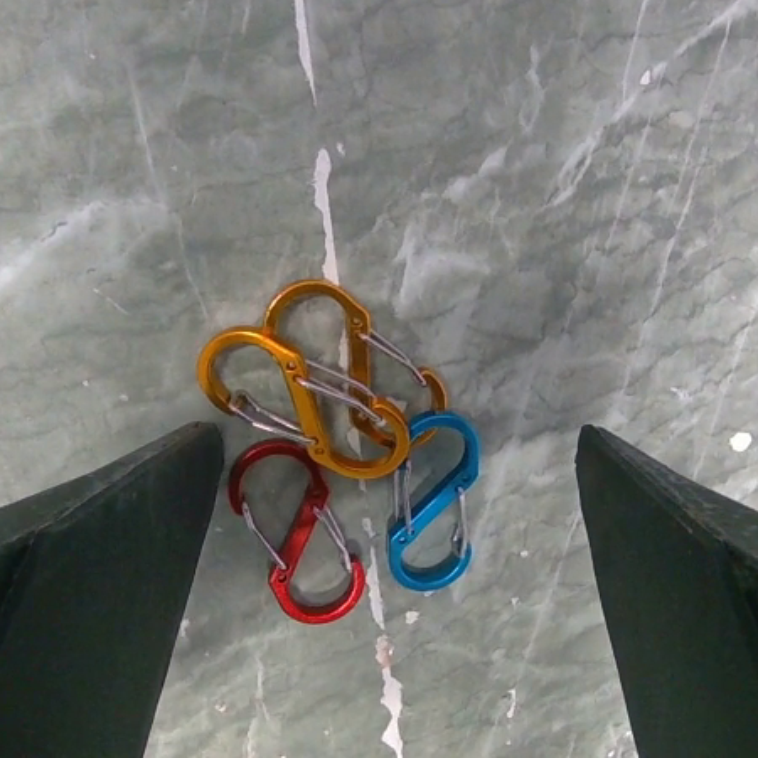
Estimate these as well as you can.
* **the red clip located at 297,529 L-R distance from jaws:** left 0.031m
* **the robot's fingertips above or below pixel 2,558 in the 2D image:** above
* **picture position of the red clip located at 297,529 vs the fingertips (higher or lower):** lower
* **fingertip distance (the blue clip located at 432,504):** 0.026m
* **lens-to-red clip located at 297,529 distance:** 0.159m
